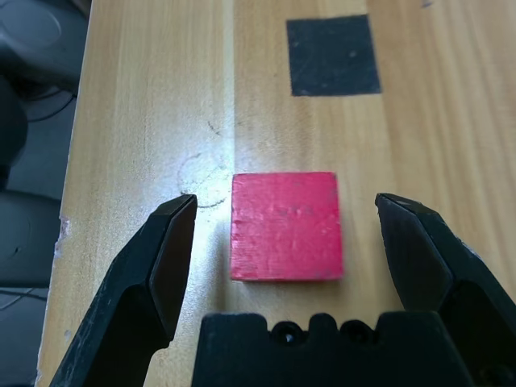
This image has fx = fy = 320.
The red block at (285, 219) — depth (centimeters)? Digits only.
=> 11.5
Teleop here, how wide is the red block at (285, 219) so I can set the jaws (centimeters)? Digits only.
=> 3.9
